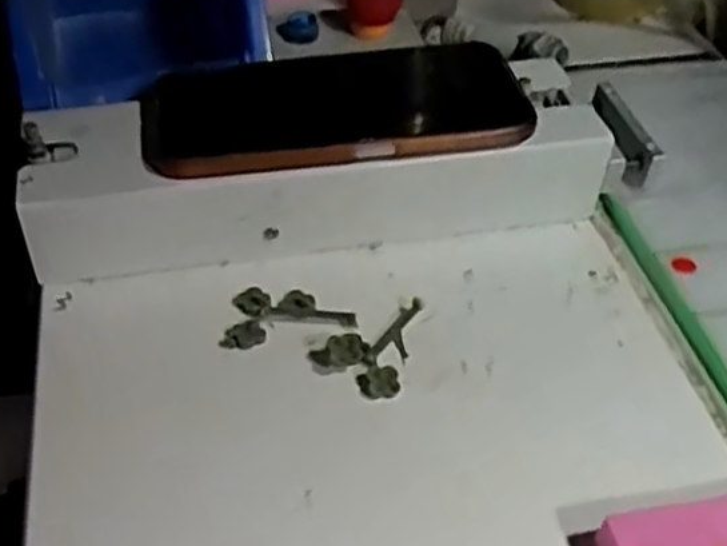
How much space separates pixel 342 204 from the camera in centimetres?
38.3

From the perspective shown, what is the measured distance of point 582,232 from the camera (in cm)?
41.5

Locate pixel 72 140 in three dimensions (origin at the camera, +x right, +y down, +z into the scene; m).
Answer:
(-0.129, -0.059, 0.385)

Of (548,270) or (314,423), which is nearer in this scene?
(314,423)

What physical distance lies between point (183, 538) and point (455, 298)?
0.495 ft

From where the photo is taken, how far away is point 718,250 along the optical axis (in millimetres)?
403

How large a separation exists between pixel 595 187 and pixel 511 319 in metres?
0.081

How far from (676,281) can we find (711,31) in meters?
0.233

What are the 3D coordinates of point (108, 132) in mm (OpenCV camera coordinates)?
(-114, -62, 389)

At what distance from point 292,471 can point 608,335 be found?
13.9cm

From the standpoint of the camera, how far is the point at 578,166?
1.303 ft

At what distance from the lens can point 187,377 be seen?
35.6cm

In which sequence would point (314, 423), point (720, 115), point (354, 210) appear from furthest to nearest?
point (720, 115) → point (354, 210) → point (314, 423)

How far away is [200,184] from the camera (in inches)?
14.23

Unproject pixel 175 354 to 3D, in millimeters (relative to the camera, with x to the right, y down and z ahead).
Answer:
(-78, 34, 358)

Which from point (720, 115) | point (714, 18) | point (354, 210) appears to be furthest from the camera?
point (714, 18)

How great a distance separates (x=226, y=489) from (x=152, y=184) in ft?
0.420

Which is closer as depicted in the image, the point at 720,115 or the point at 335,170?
the point at 335,170

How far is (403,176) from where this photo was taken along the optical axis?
15.00 inches

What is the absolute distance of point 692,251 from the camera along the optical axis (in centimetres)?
40.0

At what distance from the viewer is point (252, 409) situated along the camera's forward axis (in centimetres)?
35.4

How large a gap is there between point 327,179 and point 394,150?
3.0 cm

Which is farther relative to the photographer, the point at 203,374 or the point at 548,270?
the point at 548,270
